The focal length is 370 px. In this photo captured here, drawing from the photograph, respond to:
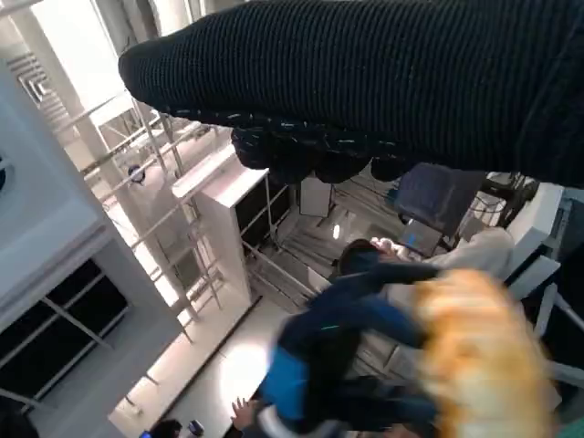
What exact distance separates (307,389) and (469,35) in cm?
20.8

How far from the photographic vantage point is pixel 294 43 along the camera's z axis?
6.6cm

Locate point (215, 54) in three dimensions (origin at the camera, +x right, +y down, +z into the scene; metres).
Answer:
(-0.015, -0.032, 0.072)

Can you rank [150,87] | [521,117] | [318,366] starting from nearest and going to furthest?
[521,117], [150,87], [318,366]

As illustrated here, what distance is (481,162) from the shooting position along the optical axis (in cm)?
6.2

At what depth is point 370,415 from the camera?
0.23m

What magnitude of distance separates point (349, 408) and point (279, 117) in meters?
0.22

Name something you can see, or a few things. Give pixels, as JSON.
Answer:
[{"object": "bread", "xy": [484, 357]}]

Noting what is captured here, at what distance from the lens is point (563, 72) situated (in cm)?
5.1

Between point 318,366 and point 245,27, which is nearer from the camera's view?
point 245,27

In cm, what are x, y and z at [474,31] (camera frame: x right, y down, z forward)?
(2.8, -2.9, 5.6)

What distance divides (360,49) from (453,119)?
0.02 meters

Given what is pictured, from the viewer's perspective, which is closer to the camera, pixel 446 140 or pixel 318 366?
pixel 446 140

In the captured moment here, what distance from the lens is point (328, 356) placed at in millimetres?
222

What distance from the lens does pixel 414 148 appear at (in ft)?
0.22

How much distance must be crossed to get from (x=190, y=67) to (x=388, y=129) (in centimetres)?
4.2

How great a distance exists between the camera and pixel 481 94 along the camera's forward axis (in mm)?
57

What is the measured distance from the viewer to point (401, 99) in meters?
0.06
